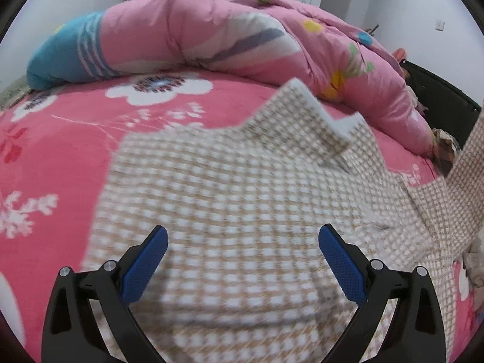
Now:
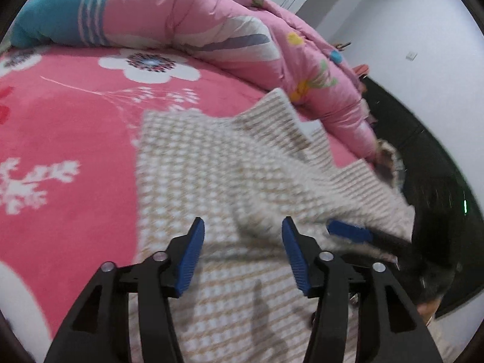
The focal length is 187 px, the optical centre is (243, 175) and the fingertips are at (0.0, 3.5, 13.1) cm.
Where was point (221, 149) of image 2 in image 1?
[206, 168]
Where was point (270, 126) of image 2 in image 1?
[289, 129]
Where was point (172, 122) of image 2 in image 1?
[146, 143]
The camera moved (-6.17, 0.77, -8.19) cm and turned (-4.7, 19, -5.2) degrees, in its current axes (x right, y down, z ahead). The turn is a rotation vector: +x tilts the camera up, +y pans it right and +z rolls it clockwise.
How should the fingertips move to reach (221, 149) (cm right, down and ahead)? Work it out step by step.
Match in image 1: (206, 168)
Lens distortion: small
Without the rotation = (206, 168) rotated by (4.7, -19, 5.2) degrees = (135, 144)
Shift in x = 135 - 221 = -86 px
Pixels from centre = 135 - 243 = -108 px
Depth = (focal length × move right - pixels from centre × move ahead) / shift = (187 × (-6.17) - (-108) × (-8.19)) / (-86) = (-1153.79 - 884.52) / (-86) = -2038.31 / (-86) = 23.7 cm
Right of the camera = (x - centre x) × depth / focal length = (221 - 243) × 23.7 / 187 = -2.8 cm
Down from the camera = (y - centre y) × depth / focal length = (149 - 175) × 23.7 / 187 = -3.3 cm
From the fingertips = (right, down, depth) - fingertips = (-2.8, -3.3, 23.7) - (0.0, 3.5, 13.1) = (-2.8, -6.8, 10.6) cm
Is that point where the fingertips would close? no
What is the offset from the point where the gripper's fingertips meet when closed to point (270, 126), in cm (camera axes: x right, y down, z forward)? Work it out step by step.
Match in image 1: (289, 129)
Lens distortion: small
Without the rotation = (289, 129) rotated by (4.7, -19, 5.2) degrees = (231, 115)
Shift in x = 231 - 270 = -39 px
Pixels from centre = 231 - 243 = -12 px
Depth = (focal length × move right - pixels from centre × move ahead) / shift = (187 × (-6.17) - (-12) × (-8.19)) / (-39) = (-1153.79 - 98.28) / (-39) = -1252.07 / (-39) = 32.1 cm
Right of the camera ≈ 4.8 cm
Down from the camera ≈ -8.6 cm
From the fingertips = (right, down, depth) - fingertips = (4.8, -8.6, 32.1) - (0.0, 3.5, 13.1) = (4.8, -12.1, 19.0) cm
Is that point where the fingertips would close? no
